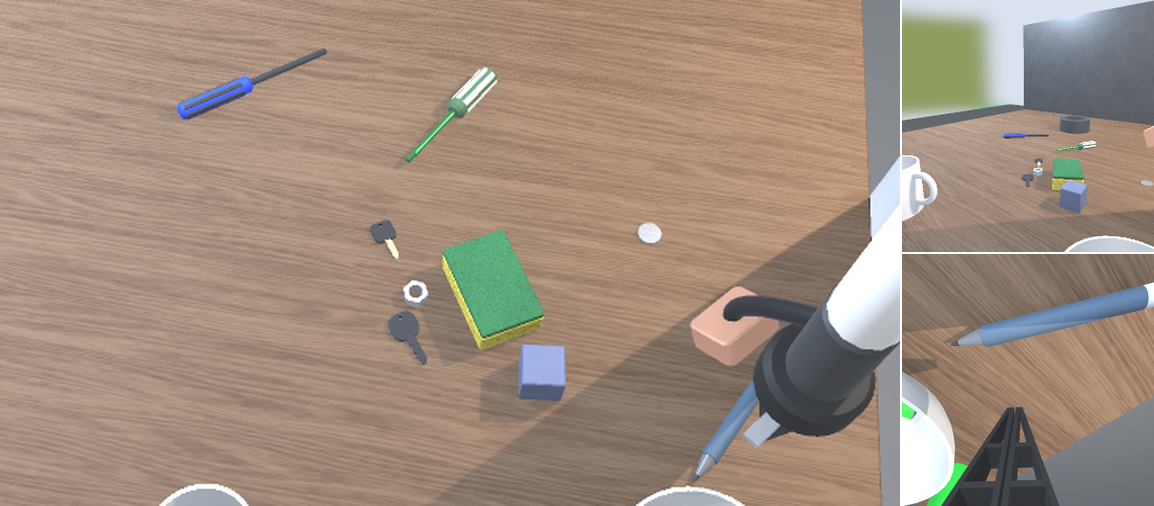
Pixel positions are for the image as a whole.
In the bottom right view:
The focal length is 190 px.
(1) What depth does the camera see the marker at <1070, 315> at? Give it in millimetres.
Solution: Looks like 115 mm.
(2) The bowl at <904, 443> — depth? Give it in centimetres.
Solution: About 17.5 cm.
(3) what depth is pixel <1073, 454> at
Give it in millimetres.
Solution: Somewhere near 1292 mm.
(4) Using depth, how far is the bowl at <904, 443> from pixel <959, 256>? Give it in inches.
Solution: approx 6.4 in
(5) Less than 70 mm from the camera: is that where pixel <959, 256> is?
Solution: No
